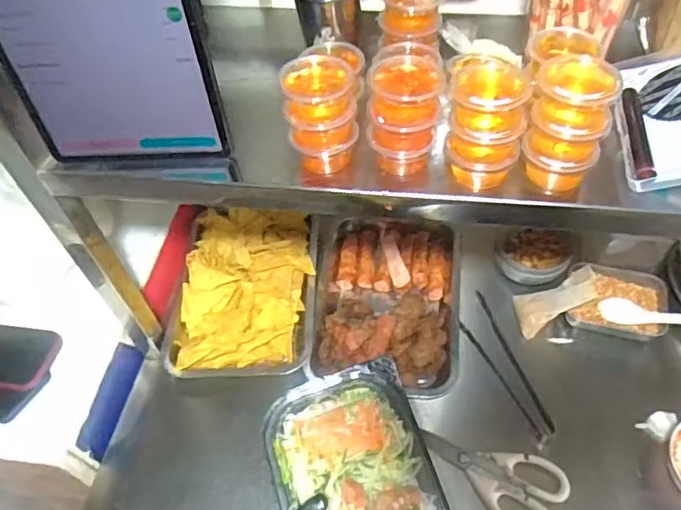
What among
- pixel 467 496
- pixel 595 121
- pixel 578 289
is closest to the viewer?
pixel 595 121

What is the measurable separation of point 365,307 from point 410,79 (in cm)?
45.8

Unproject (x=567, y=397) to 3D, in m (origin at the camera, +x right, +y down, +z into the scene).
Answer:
(0.340, 0.213, 0.826)

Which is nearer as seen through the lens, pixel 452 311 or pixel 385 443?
pixel 385 443

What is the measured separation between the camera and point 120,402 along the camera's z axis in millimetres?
780

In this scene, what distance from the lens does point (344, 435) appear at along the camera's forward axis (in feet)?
1.574

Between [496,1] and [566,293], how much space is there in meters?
0.399

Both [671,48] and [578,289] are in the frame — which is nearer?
[671,48]

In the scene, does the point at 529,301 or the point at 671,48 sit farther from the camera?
the point at 529,301

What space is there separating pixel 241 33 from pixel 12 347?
20.15 inches

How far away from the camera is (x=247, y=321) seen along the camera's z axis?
0.825m

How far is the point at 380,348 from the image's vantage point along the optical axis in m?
0.762

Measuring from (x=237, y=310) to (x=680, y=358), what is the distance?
658 mm

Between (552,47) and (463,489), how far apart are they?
516 mm

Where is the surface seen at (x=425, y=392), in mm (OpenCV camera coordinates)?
(114, 184, 749)

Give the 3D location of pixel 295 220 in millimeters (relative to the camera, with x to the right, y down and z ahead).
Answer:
(-72, -56, 918)

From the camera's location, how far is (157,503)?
712mm

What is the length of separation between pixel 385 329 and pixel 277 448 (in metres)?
0.313

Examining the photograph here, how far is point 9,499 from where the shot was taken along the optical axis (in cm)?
129.2

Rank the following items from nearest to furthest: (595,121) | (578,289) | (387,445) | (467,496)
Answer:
(595,121) < (387,445) < (467,496) < (578,289)

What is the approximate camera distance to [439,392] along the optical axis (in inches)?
29.48

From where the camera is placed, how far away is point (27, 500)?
1.331m

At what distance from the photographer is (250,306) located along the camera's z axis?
835 mm
